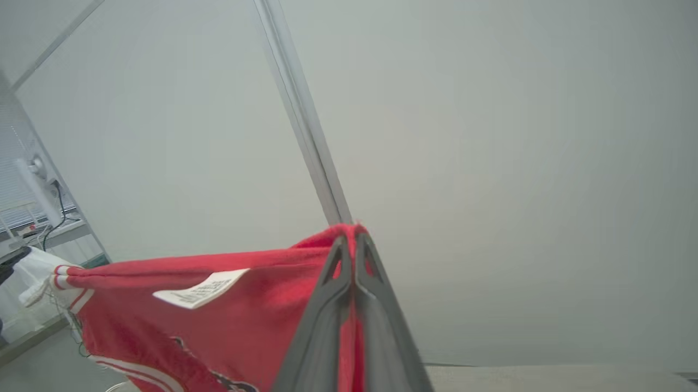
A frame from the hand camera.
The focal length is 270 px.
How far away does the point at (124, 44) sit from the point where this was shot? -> 26.7 inches
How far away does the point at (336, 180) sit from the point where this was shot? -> 24.8 inches
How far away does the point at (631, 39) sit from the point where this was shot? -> 14.7 inches
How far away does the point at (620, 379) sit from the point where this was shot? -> 12.9 inches
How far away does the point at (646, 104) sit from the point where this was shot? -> 15.5 inches
